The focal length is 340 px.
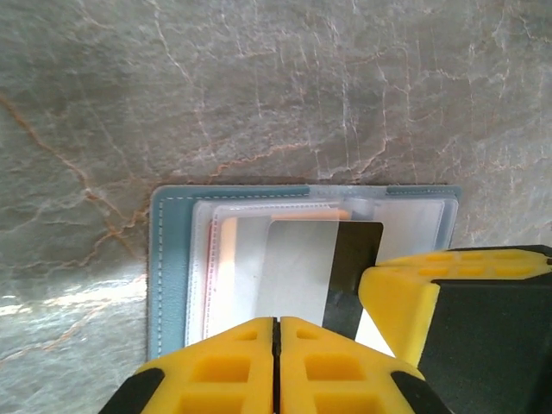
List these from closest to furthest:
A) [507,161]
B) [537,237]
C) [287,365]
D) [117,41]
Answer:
1. [287,365]
2. [117,41]
3. [507,161]
4. [537,237]

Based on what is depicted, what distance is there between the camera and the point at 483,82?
0.556 ft

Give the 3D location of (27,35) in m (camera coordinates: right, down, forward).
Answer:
(-0.059, -0.041, 0.081)

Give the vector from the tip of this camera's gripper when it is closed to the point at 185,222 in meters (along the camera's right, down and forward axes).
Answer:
(-0.029, -0.030, 0.017)

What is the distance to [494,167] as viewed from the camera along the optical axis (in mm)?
197

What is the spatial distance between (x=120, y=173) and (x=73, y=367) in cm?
6.6

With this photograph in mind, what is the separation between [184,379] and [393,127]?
0.130 metres

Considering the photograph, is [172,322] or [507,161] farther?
[507,161]

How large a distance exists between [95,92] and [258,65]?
0.164 feet

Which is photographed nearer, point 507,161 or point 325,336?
point 325,336

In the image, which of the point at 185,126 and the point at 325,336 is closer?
the point at 325,336

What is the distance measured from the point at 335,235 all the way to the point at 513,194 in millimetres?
151

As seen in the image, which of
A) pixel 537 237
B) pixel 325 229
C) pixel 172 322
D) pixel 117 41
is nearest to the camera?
pixel 117 41

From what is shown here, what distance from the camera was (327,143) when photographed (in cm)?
13.3

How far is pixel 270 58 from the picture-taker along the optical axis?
0.112m

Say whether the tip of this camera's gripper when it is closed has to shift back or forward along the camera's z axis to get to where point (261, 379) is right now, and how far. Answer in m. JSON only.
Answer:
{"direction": "back", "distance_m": 0.033}

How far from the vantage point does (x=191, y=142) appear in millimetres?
107

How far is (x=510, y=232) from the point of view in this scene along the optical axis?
0.757 ft

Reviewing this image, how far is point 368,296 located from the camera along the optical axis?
142 mm

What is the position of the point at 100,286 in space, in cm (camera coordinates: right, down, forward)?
(-5.4, 2.5, 10.7)

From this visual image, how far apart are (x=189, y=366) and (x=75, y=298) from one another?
59mm

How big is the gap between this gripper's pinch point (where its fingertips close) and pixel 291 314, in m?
0.050

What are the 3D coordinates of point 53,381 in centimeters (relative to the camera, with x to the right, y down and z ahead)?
(-7.0, 5.6, 10.8)

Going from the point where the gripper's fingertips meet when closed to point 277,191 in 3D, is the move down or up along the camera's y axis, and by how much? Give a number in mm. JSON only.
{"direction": "up", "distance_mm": 41}

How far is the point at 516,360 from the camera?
0.322ft

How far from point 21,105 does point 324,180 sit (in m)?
0.101

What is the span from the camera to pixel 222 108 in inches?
4.29
